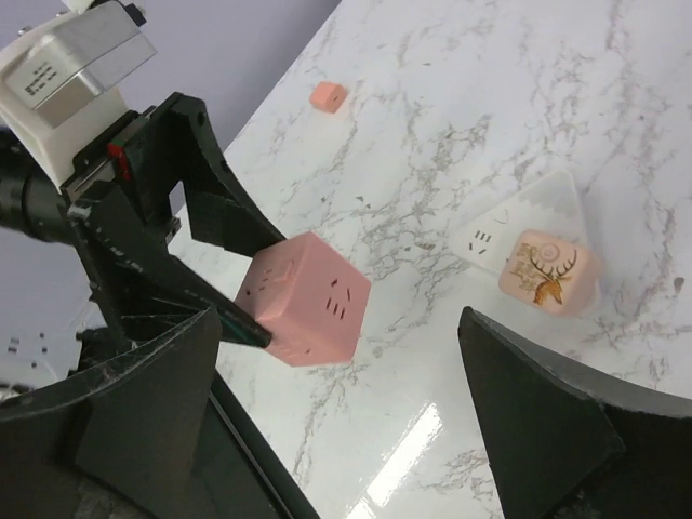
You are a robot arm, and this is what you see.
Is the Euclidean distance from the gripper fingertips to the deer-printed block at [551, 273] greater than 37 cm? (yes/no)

No

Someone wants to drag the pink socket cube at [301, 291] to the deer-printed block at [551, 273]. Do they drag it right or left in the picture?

right

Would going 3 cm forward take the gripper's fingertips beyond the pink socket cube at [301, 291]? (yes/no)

No

